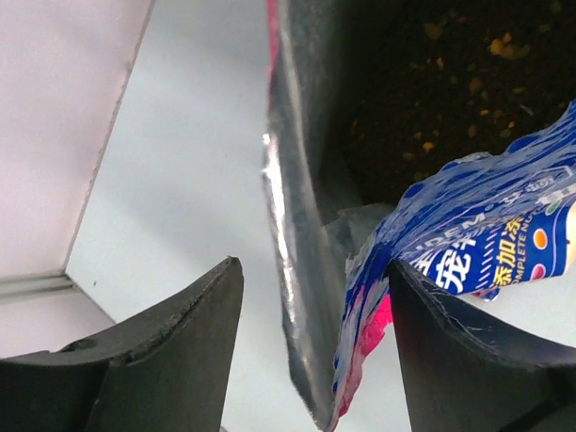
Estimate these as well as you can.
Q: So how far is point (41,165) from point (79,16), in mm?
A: ~216 mm
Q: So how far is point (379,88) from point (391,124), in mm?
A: ~30 mm
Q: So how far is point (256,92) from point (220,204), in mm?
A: ~147 mm
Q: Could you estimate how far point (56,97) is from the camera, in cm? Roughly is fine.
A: ~58 cm
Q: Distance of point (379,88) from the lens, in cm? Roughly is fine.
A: ~31 cm
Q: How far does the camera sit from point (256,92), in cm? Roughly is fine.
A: ~50 cm
